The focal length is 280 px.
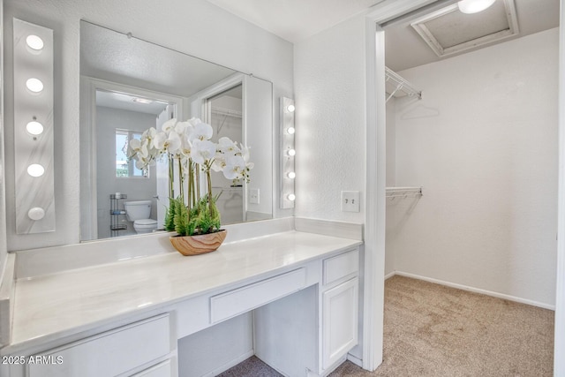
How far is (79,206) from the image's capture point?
3.79ft

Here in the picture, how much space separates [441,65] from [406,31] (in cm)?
91

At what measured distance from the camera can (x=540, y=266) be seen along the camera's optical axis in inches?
94.3

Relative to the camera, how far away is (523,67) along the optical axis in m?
2.43

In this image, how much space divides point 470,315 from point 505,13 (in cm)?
236

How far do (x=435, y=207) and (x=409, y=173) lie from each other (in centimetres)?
46

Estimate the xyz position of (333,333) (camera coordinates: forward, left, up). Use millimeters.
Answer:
(1482, -271, -773)

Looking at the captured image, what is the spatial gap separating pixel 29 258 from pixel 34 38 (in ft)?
2.70

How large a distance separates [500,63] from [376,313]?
8.34ft

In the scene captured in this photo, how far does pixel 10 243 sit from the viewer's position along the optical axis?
1.01m

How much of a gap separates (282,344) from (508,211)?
2368 millimetres

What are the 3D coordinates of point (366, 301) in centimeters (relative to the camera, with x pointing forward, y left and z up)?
(164, -50, -67)

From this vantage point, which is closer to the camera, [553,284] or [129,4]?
[129,4]

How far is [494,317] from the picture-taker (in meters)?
2.24

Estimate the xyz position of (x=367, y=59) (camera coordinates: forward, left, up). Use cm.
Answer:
(163, -50, 76)

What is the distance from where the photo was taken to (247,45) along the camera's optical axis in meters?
1.76

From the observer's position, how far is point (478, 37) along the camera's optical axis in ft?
7.98

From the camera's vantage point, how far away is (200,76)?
1.56 m

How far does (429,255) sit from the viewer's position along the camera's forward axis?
9.96 ft

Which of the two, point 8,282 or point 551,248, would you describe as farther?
point 551,248

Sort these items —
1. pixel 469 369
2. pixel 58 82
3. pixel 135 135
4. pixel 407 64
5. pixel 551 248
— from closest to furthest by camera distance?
pixel 58 82, pixel 135 135, pixel 469 369, pixel 551 248, pixel 407 64

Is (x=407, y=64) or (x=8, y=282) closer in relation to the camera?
(x=8, y=282)

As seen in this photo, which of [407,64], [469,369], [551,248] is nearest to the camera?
[469,369]
